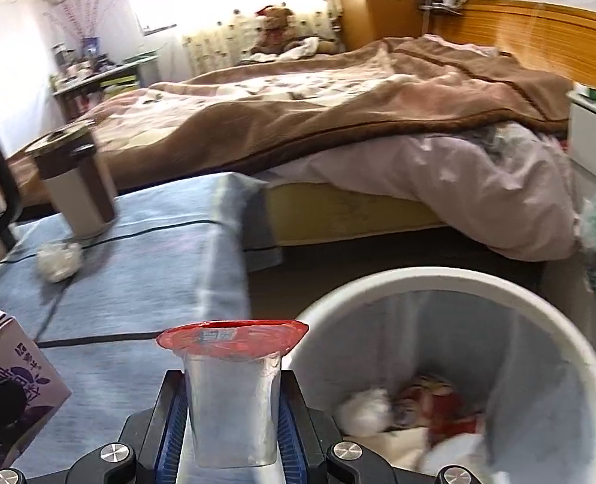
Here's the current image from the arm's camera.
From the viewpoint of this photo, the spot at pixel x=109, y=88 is 225 centimeters away.
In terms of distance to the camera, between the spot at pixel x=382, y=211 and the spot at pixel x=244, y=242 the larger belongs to the spot at pixel x=382, y=211.
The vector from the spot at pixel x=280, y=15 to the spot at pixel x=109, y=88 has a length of 135 centimeters.
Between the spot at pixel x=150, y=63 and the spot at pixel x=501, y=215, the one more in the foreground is the spot at pixel x=501, y=215.
